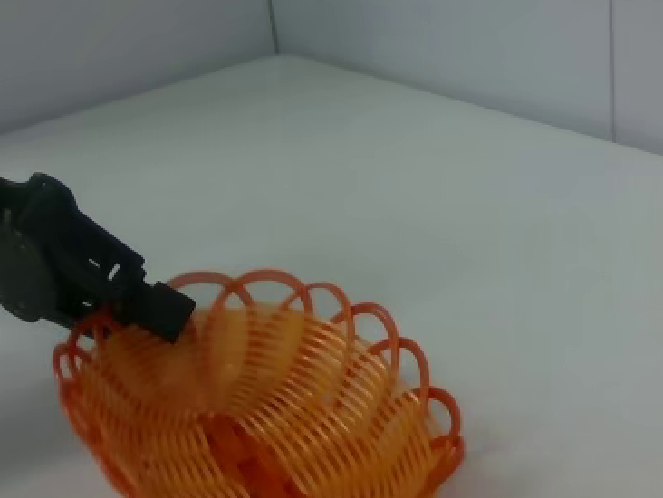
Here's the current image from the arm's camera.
> Which object has the greater depth, the basket at pixel <267, 446> or the surface at <595, 238>?
the surface at <595, 238>
> Looking at this photo, would you say the surface at <542, 17> is nearer to the camera than the surface at <346, 442>? (Y/N)
N
> What is the distance between the camera and the surface at <477, 393> in cm?
43.1 cm
